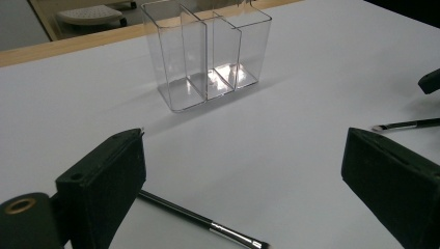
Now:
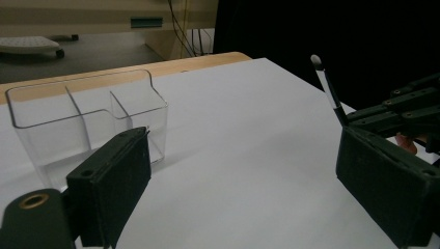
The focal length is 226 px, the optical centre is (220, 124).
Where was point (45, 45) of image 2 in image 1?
[110, 15]
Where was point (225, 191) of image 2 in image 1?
[325, 110]
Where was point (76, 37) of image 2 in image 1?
[134, 5]
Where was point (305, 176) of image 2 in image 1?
[411, 101]
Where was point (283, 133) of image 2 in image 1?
[378, 61]
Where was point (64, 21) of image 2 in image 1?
out of view
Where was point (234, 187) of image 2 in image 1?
[332, 107]
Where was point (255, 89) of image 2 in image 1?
[338, 22]
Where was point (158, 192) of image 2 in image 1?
[260, 109]
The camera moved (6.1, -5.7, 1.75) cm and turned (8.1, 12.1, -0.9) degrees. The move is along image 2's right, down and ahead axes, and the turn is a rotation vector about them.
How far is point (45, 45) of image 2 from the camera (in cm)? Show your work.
Same point in image 1: (110, 15)
Lens distortion: small
With the camera's turn undone = (110, 15) rotated by (-8.1, -12.1, 0.9) degrees = (54, 38)
Parallax in x = 54 − 45 = 9 px, too small to triangulate
Depth by eye ≈ 148.2 cm
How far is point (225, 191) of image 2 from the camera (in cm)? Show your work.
Same point in image 1: (325, 110)
Lens distortion: small
With the camera's turn undone = (325, 110) rotated by (-8.1, -12.1, 0.9) degrees = (271, 143)
Parallax in y = 143 − 191 = -48 px
Pixels from centre = 143 − 124 = 19 px
Depth = (focal length × move down − pixels from centre × move ahead) ÷ parallax = (226 × (-5.7) − 19 × 1.75) ÷ (-48) = (-1288.2 − 33.25) ÷ (-48) = -1321.45 ÷ (-48) = 27.5 cm
